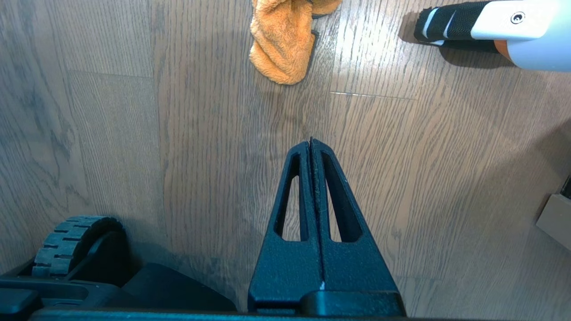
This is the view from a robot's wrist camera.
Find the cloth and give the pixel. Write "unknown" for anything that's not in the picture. (281, 40)
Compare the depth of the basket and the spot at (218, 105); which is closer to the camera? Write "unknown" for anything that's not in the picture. unknown
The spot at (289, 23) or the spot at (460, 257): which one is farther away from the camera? the spot at (460, 257)
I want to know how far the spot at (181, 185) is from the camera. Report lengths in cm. ~46.4 centimeters
